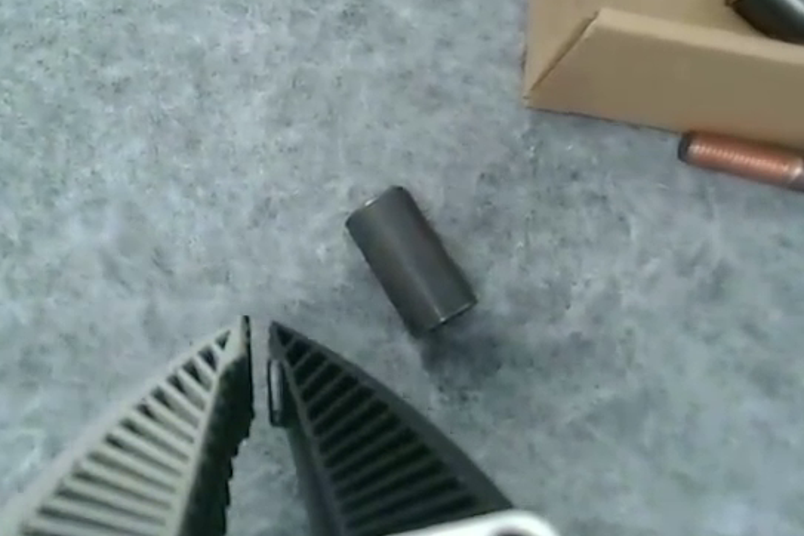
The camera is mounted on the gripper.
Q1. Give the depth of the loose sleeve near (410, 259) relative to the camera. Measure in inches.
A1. 6.3 in

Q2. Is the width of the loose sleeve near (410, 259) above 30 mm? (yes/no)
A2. No

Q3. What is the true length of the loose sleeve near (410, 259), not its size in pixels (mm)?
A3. 34 mm

